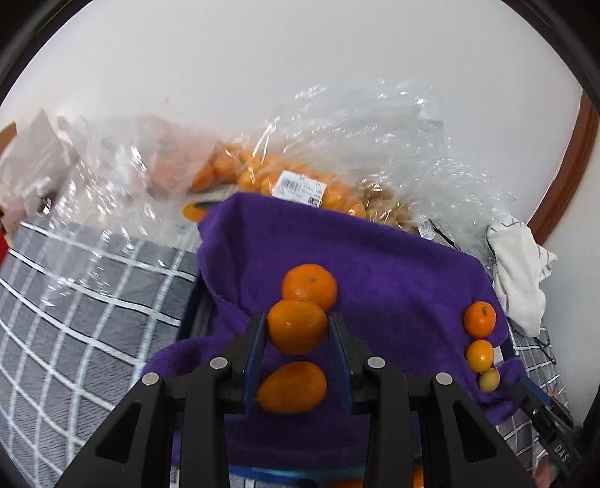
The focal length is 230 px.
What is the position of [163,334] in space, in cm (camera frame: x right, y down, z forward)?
(-9.6, 5.3, 13.9)

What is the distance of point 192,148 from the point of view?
0.225m

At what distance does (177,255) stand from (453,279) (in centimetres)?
31.5

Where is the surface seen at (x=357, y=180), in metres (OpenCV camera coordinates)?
(0.086, -0.112, 0.303)

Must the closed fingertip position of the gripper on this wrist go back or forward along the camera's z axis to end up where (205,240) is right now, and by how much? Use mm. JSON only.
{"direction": "forward", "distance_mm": 33}

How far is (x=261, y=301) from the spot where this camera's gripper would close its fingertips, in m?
0.052

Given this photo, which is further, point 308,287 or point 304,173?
point 304,173

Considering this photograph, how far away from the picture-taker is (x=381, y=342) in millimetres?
175

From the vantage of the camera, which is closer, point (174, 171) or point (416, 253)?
point (174, 171)

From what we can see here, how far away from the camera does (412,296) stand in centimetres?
21.9

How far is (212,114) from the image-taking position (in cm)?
28.6

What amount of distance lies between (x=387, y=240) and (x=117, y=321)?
26.3cm

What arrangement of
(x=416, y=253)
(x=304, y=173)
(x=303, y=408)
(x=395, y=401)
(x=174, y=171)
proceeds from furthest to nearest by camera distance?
(x=304, y=173), (x=416, y=253), (x=174, y=171), (x=303, y=408), (x=395, y=401)

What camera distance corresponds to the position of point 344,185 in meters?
0.293

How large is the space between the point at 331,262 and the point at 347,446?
0.163m

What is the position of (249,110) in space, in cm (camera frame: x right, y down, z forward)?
(-6.9, -21.9, 28.0)

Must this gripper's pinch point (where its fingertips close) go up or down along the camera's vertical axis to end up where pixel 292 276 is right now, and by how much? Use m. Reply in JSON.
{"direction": "up", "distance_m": 0.023}

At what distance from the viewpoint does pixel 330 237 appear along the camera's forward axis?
0.747 ft

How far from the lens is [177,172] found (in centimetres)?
19.9

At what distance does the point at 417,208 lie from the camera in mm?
277

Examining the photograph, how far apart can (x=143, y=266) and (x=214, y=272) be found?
75 millimetres

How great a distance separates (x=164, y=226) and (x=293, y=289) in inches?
5.58

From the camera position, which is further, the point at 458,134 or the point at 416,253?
the point at 458,134

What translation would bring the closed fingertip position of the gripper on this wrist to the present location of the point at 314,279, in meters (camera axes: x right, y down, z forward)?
(0.013, -0.021, 0.034)

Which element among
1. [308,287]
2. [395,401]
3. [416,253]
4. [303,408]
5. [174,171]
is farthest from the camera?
[416,253]

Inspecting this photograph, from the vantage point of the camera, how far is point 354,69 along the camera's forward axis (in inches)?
9.34

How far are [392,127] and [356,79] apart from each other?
0.091 m
